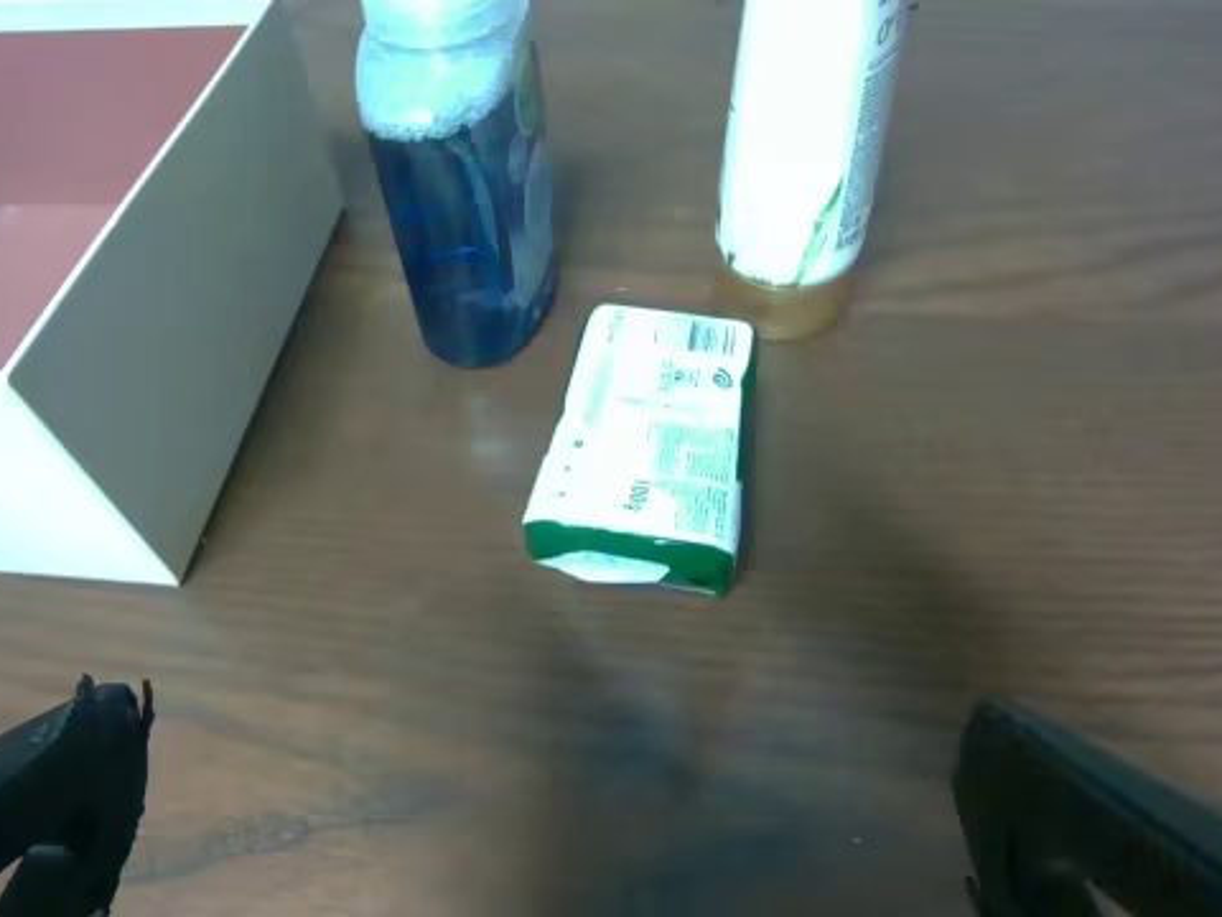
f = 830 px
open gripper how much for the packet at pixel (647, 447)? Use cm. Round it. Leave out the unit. 5
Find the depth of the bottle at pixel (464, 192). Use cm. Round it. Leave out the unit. 24
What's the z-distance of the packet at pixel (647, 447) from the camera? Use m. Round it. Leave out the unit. 0.23
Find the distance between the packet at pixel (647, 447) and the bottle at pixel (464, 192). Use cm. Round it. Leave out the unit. 9
